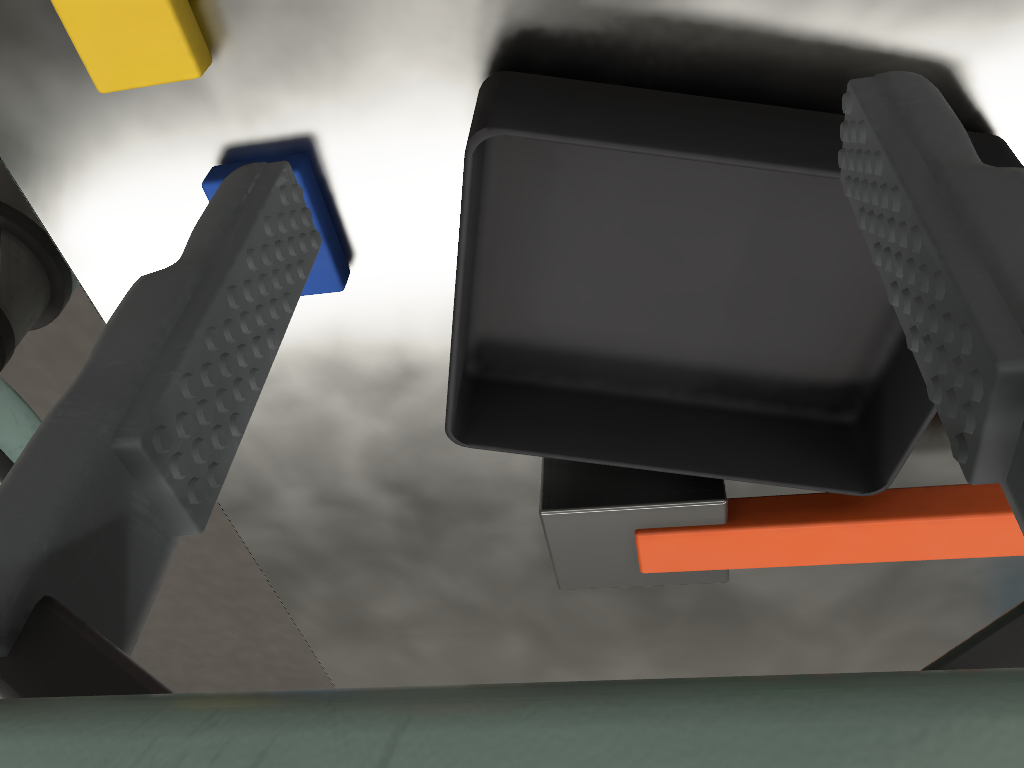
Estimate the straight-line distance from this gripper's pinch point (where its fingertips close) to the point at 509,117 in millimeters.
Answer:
137

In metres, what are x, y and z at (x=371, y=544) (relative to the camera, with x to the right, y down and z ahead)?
(-0.077, 0.088, 0.473)

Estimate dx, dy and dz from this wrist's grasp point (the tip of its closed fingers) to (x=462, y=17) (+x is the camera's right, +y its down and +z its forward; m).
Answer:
(-0.023, -0.085, 0.147)

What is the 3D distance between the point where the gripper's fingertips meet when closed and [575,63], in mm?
171

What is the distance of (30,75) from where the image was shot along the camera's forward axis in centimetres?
30.1

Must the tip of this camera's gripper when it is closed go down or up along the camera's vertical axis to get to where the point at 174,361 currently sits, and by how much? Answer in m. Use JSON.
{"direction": "down", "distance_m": 0.030}

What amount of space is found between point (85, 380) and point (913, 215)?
93mm

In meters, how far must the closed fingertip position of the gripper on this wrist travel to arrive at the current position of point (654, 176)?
0.186

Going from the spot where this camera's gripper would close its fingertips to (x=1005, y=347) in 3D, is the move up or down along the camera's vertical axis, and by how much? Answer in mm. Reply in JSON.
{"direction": "down", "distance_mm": 29}

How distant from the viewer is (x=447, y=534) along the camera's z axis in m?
0.462

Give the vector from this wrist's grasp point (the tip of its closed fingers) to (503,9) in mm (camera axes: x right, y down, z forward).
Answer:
(-10, -86, 144)

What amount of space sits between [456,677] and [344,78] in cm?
40.2

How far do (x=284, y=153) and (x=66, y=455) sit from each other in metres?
0.248

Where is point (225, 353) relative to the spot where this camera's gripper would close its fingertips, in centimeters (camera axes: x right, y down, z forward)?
(-4.3, 2.9, -2.3)

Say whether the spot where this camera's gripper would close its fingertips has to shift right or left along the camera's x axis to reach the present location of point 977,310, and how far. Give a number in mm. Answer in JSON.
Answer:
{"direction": "right", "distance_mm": 36}

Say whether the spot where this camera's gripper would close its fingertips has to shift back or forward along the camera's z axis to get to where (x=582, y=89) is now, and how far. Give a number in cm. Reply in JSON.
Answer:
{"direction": "forward", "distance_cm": 14.8}

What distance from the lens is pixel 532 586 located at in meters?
0.489

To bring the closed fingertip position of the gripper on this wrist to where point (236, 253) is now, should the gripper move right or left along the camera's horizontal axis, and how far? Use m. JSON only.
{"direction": "left", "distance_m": 0.043}

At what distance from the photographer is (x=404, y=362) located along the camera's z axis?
0.380 metres

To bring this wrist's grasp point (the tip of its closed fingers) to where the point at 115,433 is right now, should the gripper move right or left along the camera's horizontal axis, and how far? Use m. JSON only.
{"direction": "left", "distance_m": 0.048}
